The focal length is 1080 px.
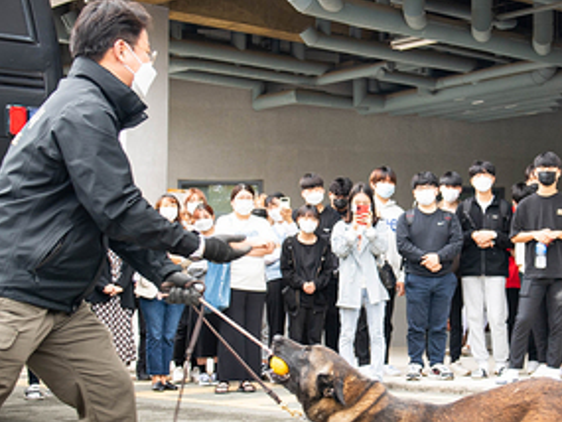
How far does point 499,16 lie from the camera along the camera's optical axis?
16.7m

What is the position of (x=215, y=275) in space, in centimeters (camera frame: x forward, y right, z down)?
(1176, -69, 69)

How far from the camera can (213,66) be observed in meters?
21.4

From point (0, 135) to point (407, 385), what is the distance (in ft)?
17.1

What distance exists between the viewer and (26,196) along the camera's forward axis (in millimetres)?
4001

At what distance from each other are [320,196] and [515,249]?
2481 millimetres

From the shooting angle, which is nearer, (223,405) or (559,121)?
(223,405)

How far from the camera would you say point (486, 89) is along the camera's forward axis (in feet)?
72.1

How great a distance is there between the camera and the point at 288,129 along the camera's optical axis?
24.9 meters

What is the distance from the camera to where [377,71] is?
69.2 ft

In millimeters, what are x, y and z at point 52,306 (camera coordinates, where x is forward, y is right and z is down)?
(3997, -818, 346)

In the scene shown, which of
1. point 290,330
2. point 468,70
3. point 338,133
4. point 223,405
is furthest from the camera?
point 338,133

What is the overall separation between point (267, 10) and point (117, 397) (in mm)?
15050

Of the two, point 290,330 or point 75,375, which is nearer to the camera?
point 75,375

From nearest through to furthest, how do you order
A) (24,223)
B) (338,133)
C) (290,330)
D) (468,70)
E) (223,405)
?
1. (24,223)
2. (223,405)
3. (290,330)
4. (468,70)
5. (338,133)

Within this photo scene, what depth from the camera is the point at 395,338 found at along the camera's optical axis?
18087mm

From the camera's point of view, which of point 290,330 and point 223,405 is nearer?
point 223,405

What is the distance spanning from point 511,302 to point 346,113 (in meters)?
13.4

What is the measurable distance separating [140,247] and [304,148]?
21.0 metres

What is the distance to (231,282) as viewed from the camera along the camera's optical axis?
11484 mm

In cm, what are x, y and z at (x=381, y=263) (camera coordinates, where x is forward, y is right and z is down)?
(1173, 110, 57)

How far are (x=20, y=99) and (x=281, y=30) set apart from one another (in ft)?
37.7

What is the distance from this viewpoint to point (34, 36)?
781 cm
